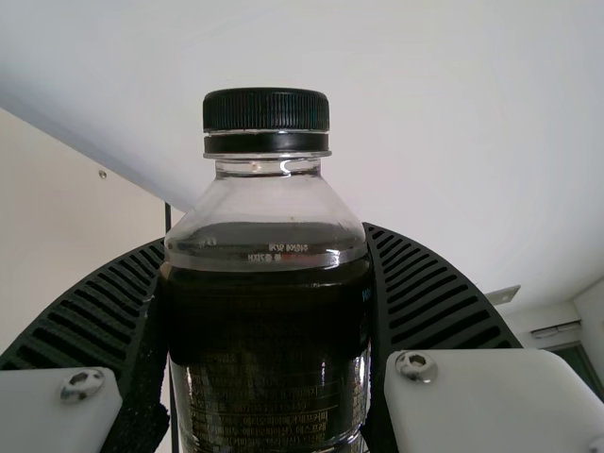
Can you see the bottle? True or false? true
Guess how far the spot at (596, 196) is from the lens. Use centimetres. Reply in plain English. From the lens, the spot at (596, 196) is about 95.1 centimetres away.
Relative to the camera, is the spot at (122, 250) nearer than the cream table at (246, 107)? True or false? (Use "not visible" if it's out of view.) not visible
what is distance between the spot at (385, 184) and the spot at (556, 98)
Use centimetres. Reply in plain English. Between the spot at (385, 184) and the spot at (556, 98), the distance is 34.1 centimetres.
